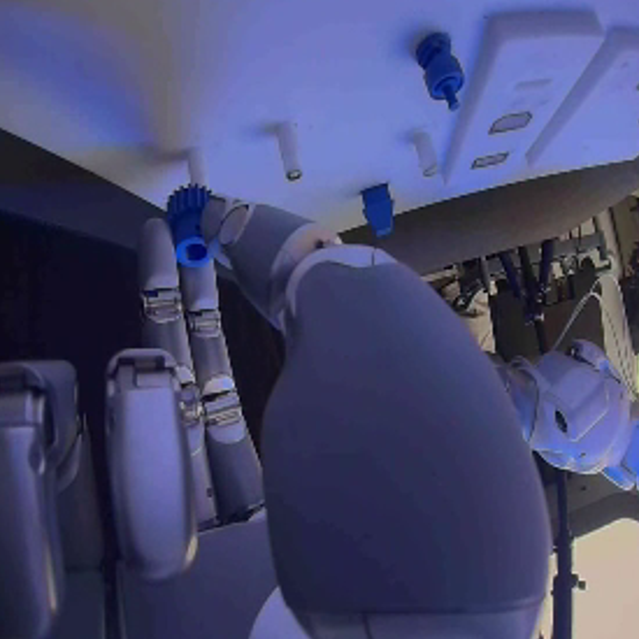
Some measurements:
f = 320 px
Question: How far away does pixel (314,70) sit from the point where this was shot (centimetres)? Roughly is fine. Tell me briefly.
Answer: Pixel (314,70) has a depth from the camera of 10 cm.

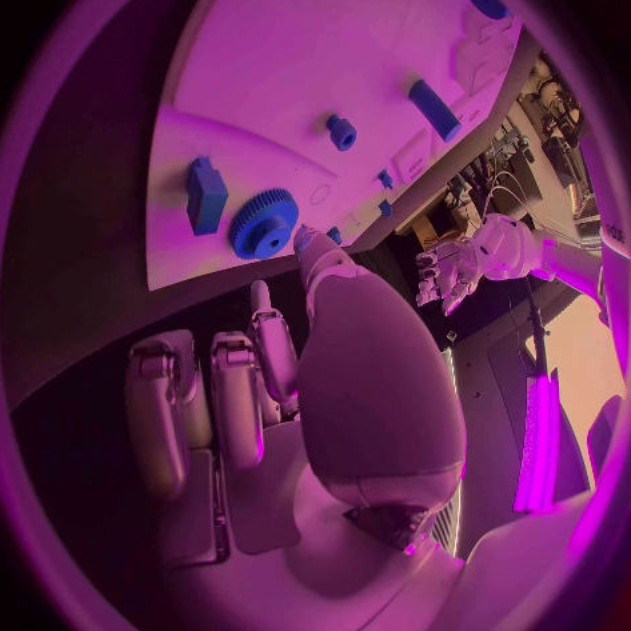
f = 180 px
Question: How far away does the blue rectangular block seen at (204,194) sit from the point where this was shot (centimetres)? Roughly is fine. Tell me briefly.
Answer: The blue rectangular block seen at (204,194) has a depth from the camera of 6 cm.

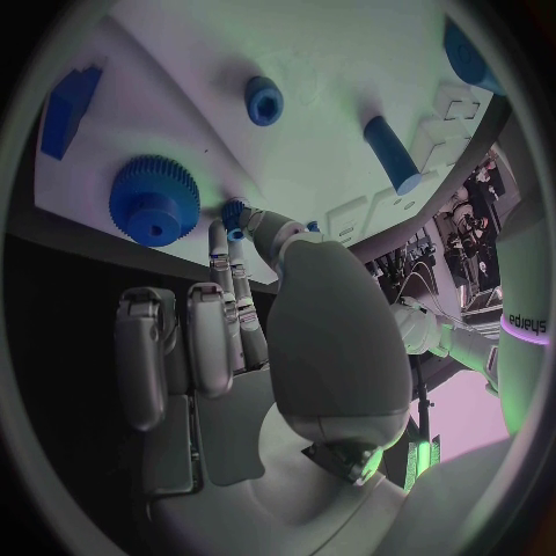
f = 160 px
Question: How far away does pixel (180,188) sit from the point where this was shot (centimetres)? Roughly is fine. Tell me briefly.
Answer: Pixel (180,188) has a depth from the camera of 8 cm.

